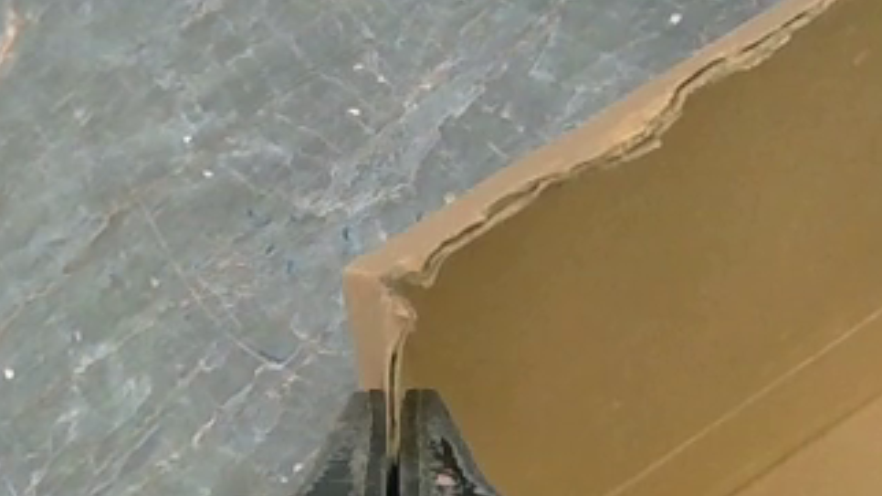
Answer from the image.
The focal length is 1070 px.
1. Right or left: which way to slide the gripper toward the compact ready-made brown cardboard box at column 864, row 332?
right
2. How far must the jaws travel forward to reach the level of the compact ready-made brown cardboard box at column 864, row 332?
approximately 0.114 meters
